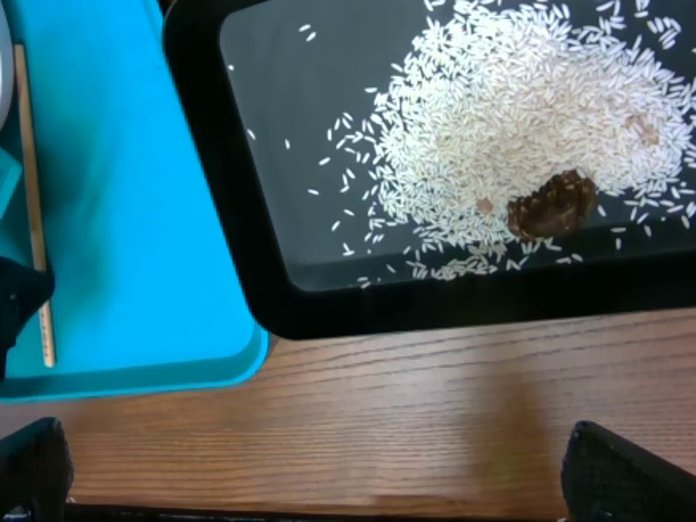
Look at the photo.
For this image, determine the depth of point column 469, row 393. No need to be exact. 0.33 m
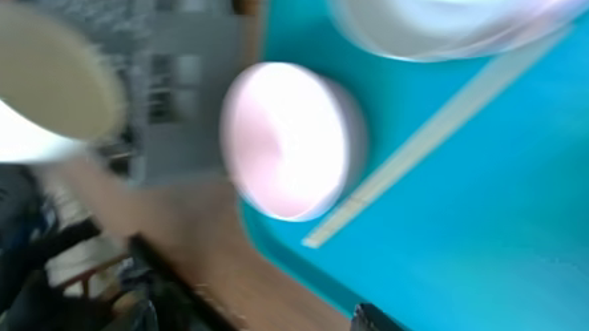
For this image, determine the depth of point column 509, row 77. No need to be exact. 0.26 m
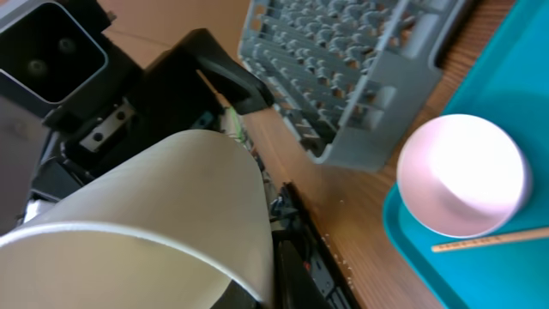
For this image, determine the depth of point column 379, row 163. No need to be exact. 0.40 m
